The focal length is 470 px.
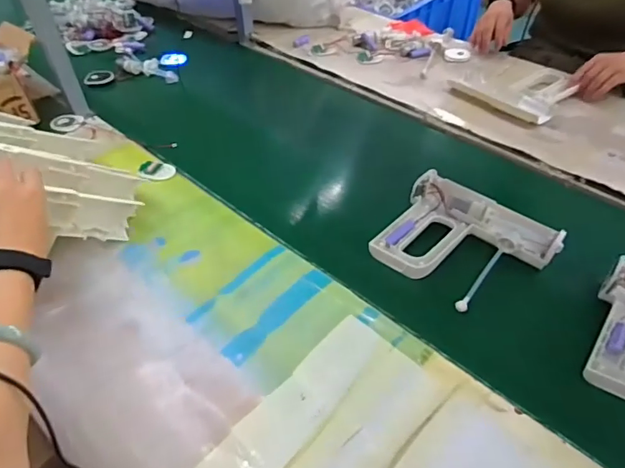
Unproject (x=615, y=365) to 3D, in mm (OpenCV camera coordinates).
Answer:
(335, 146, 523)

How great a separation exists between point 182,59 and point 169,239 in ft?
1.931

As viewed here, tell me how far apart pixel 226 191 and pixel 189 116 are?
200mm

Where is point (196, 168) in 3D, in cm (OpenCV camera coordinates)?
(-28.5, -16.1, 115.9)

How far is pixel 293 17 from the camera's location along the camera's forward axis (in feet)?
3.898

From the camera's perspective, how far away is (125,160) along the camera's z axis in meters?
0.795

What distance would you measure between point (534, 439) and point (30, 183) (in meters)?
0.580

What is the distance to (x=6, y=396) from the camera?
1.052 ft

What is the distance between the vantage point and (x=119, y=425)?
51.1cm

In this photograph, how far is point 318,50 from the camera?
1.109 metres

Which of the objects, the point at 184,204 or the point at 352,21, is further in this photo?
the point at 352,21

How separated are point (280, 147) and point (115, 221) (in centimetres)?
62.3

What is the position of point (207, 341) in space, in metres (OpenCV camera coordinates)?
(-0.130, 0.133, 0.580)

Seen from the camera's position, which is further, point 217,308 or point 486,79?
point 486,79

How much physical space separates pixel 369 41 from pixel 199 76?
413 mm

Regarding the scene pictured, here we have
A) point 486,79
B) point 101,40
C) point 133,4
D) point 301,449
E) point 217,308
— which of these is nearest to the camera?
point 301,449

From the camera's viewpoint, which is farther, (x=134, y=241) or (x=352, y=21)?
(x=352, y=21)

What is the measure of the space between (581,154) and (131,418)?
2.804ft

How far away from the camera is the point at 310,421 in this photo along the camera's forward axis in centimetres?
50.2

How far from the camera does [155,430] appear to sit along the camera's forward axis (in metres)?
0.511

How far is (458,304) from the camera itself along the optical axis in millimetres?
601

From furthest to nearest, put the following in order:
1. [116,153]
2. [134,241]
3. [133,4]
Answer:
1. [133,4]
2. [116,153]
3. [134,241]

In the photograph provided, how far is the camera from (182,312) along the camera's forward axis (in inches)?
23.69
